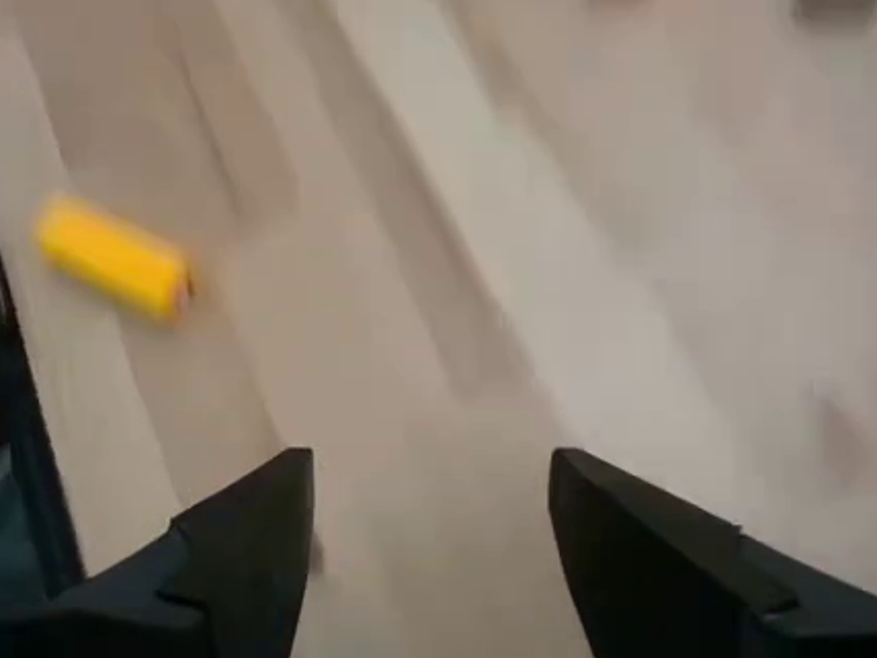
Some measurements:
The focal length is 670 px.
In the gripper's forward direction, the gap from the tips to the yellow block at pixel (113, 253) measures 164 mm.
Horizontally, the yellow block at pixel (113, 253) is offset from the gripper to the left.
